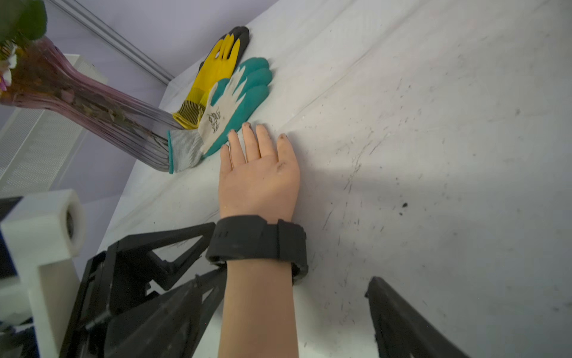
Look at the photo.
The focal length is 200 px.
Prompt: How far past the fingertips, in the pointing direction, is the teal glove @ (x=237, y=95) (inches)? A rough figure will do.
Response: 10in.

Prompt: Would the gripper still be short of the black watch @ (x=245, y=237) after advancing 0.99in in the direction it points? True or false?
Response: True.

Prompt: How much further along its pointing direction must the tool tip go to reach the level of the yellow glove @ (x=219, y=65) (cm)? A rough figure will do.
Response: 38cm.

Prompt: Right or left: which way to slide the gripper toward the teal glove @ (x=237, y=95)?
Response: Left.

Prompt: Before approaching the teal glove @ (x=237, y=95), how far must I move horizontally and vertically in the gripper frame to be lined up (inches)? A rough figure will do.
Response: 3in to the left and 2in up.

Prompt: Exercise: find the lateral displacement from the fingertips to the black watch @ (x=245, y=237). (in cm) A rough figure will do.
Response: 3cm to the left.

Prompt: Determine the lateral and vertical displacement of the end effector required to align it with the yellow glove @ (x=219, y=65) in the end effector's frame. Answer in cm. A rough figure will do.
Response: 13cm to the left and 9cm up.

